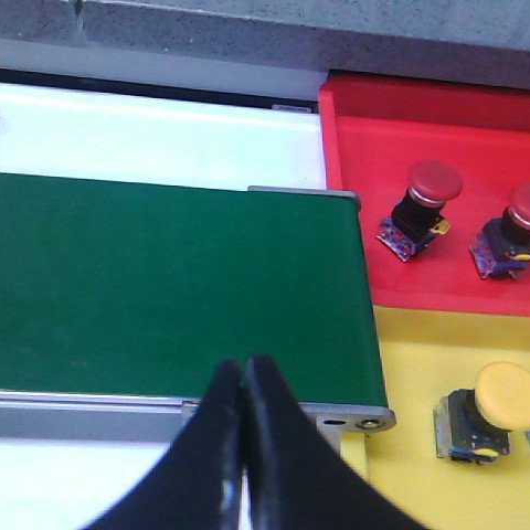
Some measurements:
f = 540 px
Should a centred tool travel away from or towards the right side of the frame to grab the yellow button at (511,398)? Towards.
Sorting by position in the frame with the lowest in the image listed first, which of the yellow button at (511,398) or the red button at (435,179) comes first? The yellow button.
